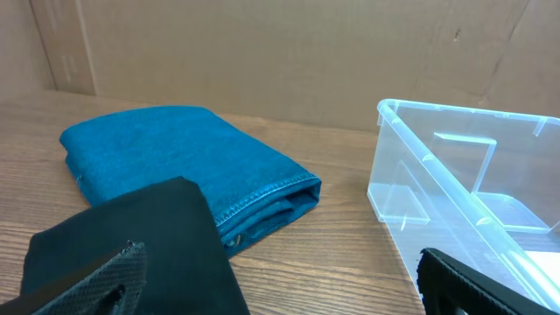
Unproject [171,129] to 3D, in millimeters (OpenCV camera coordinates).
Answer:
(-158, -42, 410)

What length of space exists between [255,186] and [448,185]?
0.601 feet

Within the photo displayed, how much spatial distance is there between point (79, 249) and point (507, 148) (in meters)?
0.52

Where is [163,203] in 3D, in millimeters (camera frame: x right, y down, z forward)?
(-98, 38, 235)

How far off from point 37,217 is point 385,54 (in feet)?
1.96

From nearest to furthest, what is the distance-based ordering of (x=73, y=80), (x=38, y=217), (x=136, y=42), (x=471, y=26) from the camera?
(x=38, y=217) → (x=471, y=26) → (x=136, y=42) → (x=73, y=80)

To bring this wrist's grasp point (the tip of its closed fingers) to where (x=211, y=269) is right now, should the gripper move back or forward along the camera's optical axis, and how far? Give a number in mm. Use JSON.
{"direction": "forward", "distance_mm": 109}

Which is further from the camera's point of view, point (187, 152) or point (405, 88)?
point (405, 88)

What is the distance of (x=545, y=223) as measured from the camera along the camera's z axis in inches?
15.72

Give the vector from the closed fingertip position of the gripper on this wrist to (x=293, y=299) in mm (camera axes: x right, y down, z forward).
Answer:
(12, 98, 169)

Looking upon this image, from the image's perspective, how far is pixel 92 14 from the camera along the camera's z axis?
555 millimetres

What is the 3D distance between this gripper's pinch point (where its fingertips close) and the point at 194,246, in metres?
0.14

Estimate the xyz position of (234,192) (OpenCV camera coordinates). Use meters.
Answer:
(-0.050, 0.036, 0.298)

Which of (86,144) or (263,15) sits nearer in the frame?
(86,144)

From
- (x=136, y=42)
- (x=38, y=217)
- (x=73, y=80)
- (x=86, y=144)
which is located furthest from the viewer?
(x=73, y=80)

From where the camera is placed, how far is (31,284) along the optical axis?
18.7cm

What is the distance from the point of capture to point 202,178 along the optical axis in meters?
0.32

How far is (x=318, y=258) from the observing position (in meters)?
0.31

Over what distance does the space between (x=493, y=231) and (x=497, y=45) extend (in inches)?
20.87

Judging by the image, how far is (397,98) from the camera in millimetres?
595

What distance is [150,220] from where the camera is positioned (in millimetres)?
221

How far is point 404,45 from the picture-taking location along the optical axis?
0.55 meters

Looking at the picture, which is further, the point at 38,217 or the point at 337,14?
the point at 337,14

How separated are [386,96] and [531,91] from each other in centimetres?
29.1

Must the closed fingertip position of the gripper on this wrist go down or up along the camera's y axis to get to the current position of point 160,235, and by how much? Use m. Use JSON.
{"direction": "down", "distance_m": 0.025}

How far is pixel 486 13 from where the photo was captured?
514mm
